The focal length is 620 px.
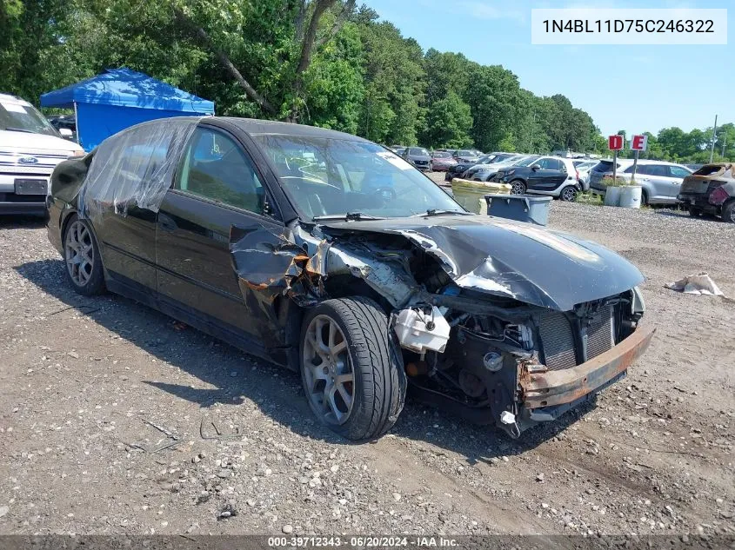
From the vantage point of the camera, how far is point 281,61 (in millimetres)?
20953

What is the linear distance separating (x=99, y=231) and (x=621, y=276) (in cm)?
423

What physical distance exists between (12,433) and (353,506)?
2001 millimetres

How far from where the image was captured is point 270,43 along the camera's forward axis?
2108cm

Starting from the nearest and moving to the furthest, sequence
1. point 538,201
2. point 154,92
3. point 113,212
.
point 113,212 < point 538,201 < point 154,92

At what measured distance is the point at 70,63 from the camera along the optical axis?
806 inches

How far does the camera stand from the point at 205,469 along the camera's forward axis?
3184 mm

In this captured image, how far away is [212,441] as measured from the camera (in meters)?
3.45

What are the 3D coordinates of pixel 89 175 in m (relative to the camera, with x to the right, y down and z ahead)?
(-2.60, -0.93, 5.80)

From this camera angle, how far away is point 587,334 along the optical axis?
11.9 ft

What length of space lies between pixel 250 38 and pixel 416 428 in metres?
19.8

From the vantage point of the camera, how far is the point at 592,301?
11.8 ft

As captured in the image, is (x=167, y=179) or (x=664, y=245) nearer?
(x=167, y=179)

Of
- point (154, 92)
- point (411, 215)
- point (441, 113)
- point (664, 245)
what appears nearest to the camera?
point (411, 215)

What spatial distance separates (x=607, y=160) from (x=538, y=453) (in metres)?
21.0

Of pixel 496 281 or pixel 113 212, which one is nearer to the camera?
pixel 496 281

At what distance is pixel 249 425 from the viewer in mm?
3648

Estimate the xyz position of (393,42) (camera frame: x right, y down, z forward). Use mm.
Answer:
(2643, -23609, 62938)

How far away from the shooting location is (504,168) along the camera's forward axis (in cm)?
2206

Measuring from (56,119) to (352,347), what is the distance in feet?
66.3

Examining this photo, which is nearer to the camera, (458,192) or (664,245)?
(458,192)

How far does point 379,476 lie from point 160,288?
242 centimetres

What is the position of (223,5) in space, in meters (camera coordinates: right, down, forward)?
(-4.02, -7.50, 17.28)
